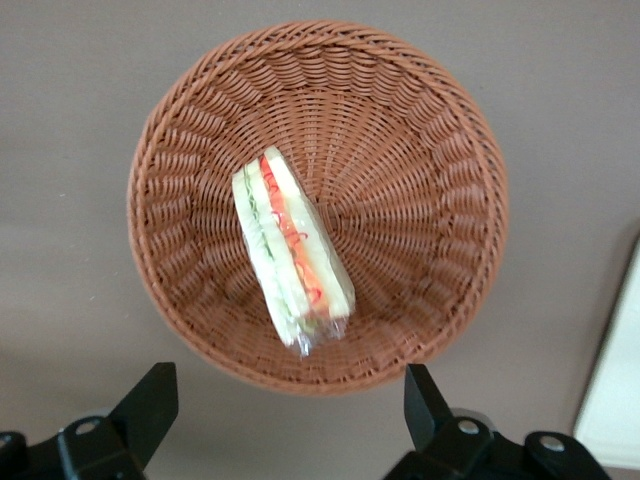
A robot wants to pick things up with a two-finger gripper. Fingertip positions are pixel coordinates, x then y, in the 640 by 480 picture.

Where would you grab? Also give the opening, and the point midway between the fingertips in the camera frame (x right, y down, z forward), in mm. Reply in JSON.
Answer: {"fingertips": [[255, 304], [340, 240]], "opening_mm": 75, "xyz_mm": [-18, 19, 266]}

